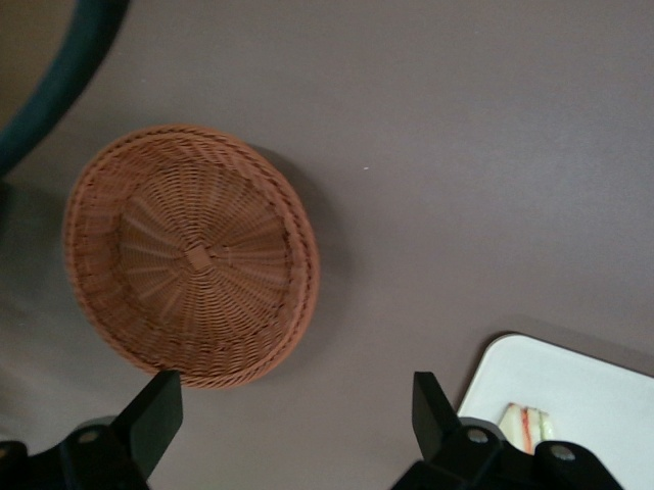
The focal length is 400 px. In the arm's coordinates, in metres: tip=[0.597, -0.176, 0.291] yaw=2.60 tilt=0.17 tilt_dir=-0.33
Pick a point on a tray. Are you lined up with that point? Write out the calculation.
Tray: pixel (582, 387)
Going straight down, the gripper lands at: (360, 245)
Error right in the picture ≈ 0.247 m
Error up in the picture ≈ -0.156 m
Picture right, in the arm's axes = (cos(yaw), sin(yaw)) = (cos(2.60), sin(2.60)) = (-0.857, 0.516)
Picture up, in the arm's axes = (-sin(yaw), cos(yaw)) = (-0.516, -0.857)
Move = error right × picture right + error up × picture up = 0.247 × (-0.857, 0.516) + (-0.156) × (-0.516, -0.857) = (-0.131, 0.261) m
New position = tip + move = (0.597, -0.176) + (-0.131, 0.261) = (0.466, 0.085) m
Distance to move = √((-0.131)² + 0.261²) = 0.292 m
Lined up (within 0.02 m)? 0.292 ≥ 0.02, so no
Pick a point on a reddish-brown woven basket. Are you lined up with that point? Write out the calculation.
Reddish-brown woven basket: pixel (189, 256)
Going straight down, the gripper lands at: (360, 245)
Error right in the picture ≈ -0.197 m
Error up in the picture ≈ -0.014 m
Picture right, in the arm's axes = (cos(yaw), sin(yaw)) = (cos(2.60), sin(2.60)) = (-0.857, 0.516)
Picture up, in the arm's axes = (-sin(yaw), cos(yaw)) = (-0.516, -0.857)
Move = error right × picture right + error up × picture up = -0.197 × (-0.857, 0.516) + (-0.014) × (-0.516, -0.857) = (0.176, -0.090) m
New position = tip + move = (0.597, -0.176) + (0.176, -0.090) = (0.773, -0.266) m
Distance to move = √(0.176² + (-0.090)²) = 0.198 m
Lined up (within 0.02 m)? 0.198 ≥ 0.02, so no
